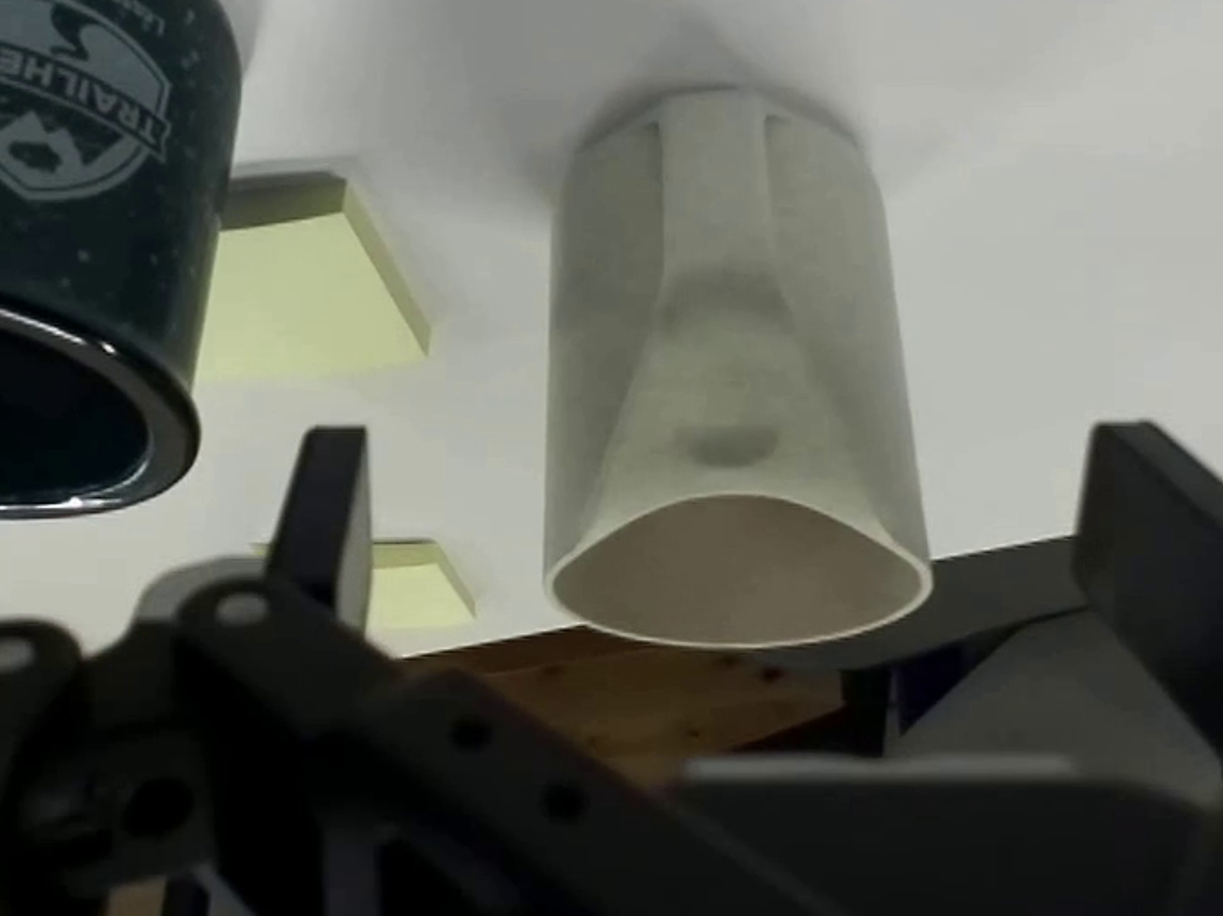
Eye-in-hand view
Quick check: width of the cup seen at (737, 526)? 7.3 cm
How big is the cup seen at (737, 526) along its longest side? 12.9 cm
